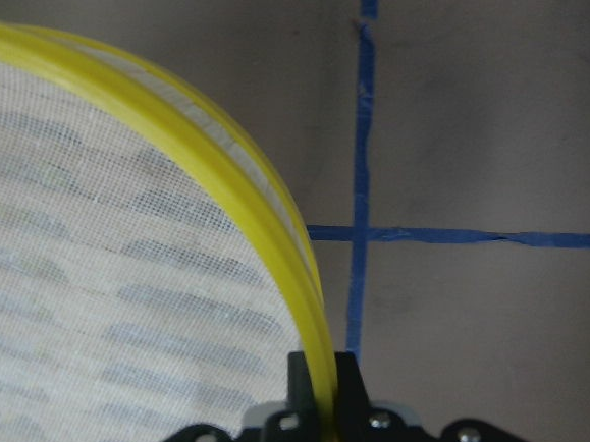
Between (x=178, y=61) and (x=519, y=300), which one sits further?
(x=519, y=300)

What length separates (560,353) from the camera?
330 millimetres

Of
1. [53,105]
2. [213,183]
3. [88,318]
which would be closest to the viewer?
[213,183]

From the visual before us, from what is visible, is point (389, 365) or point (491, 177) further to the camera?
point (389, 365)

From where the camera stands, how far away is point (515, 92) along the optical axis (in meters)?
0.287

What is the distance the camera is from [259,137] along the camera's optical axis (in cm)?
30.1

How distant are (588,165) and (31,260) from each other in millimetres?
311

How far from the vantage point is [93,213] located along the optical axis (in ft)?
0.520

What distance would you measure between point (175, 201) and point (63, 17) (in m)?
0.202

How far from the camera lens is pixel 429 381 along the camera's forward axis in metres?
0.340

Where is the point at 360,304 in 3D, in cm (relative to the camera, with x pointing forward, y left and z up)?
(32.7, -4.5, -5.7)

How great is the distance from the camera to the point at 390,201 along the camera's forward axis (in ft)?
1.009

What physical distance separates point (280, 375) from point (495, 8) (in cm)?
24.4

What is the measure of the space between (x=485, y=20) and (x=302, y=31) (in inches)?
4.30

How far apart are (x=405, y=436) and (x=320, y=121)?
218 millimetres

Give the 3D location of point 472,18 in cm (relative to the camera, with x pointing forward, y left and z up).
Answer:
(27.8, -10.5, 12.0)

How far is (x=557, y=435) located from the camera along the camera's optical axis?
348mm

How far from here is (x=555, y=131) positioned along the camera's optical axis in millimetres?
292

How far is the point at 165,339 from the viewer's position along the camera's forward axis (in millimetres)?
171

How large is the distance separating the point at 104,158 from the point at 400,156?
19.7cm

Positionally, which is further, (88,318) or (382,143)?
(382,143)

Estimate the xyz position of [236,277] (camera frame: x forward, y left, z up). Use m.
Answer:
(0.164, 0.020, -0.020)

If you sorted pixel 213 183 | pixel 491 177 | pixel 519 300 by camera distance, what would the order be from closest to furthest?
pixel 213 183
pixel 491 177
pixel 519 300
